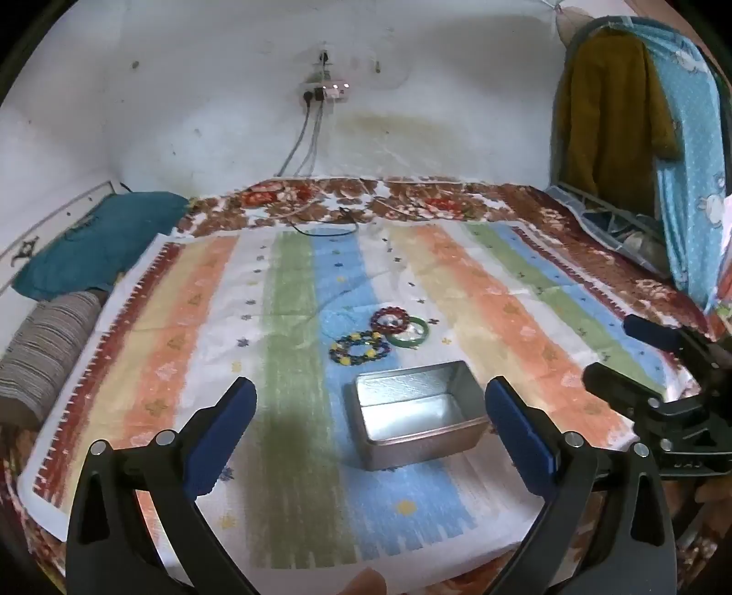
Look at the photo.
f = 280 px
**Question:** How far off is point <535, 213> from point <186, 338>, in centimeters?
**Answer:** 128.5

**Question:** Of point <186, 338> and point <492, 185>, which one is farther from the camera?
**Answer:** point <492, 185>

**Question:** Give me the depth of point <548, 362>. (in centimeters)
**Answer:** 41.1

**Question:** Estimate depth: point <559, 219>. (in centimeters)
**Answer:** 101.2

